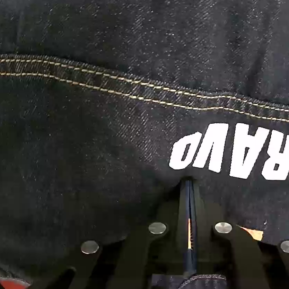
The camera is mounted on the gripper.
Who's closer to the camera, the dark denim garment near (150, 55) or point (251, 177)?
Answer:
the dark denim garment near (150, 55)
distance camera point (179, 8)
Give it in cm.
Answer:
approximately 8.7cm
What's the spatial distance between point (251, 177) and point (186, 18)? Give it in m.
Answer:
approximately 0.099m
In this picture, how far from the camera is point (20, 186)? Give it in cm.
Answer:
approximately 10.8cm
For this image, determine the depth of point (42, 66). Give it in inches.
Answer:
approximately 3.8in
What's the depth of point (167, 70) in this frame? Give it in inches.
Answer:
approximately 3.9in
